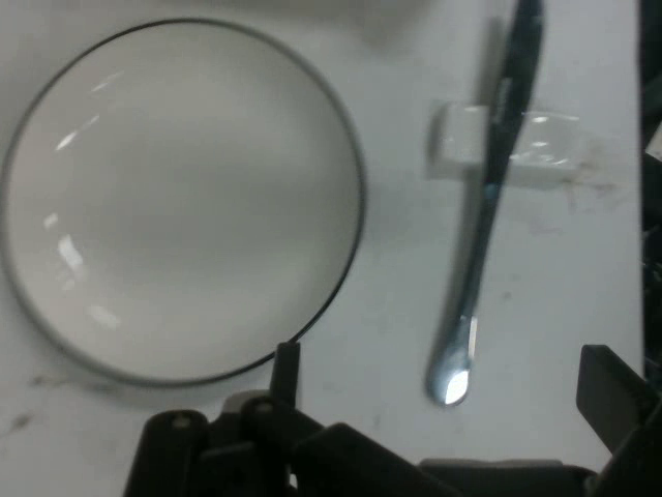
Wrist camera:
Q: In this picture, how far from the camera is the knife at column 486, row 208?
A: about 33.4 centimetres
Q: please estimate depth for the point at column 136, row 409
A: about 32.4 centimetres
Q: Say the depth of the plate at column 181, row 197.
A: about 33.4 centimetres
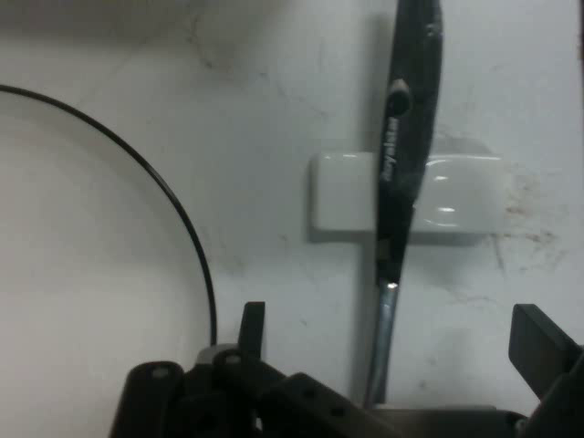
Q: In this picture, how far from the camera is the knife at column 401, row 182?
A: about 20.8 centimetres
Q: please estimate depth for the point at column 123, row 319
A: about 23.1 centimetres
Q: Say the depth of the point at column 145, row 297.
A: about 23.0 centimetres
